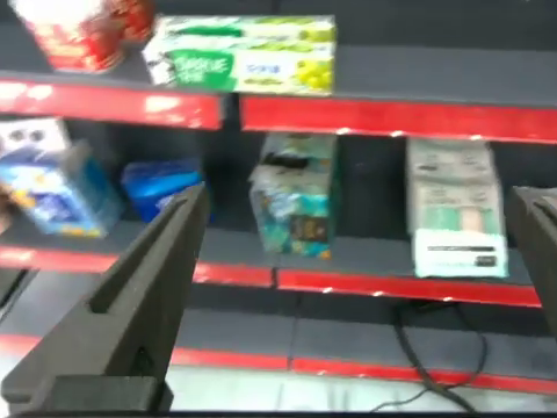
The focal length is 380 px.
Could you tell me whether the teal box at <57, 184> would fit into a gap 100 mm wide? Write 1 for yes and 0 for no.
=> 0
